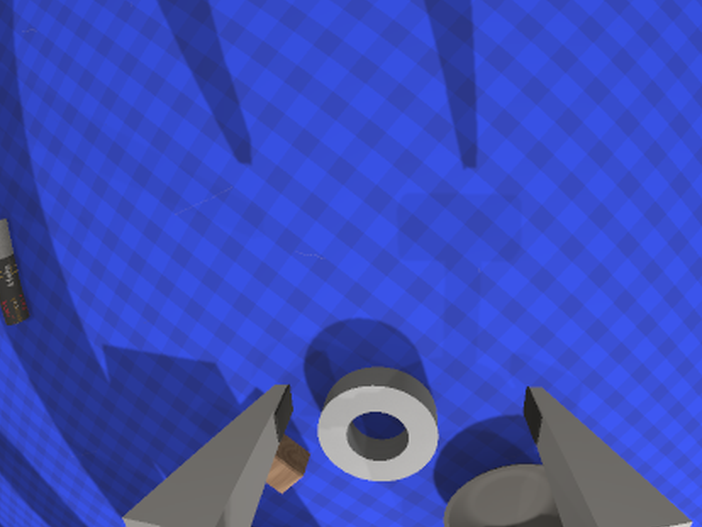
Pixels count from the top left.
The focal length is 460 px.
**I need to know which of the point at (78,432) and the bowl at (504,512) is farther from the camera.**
the point at (78,432)

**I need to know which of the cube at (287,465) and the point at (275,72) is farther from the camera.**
the cube at (287,465)

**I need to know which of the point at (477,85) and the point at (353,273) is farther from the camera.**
the point at (353,273)

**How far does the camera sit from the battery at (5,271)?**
about 9.2 inches

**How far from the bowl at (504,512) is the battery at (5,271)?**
about 13.7 inches

